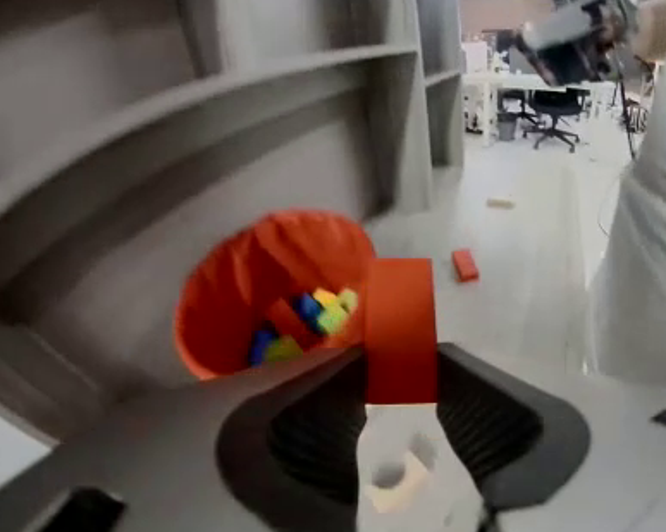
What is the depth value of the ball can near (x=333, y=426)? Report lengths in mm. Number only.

can't see any ball can

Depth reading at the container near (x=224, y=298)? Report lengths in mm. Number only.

268

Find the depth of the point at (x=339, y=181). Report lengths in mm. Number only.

487

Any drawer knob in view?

no

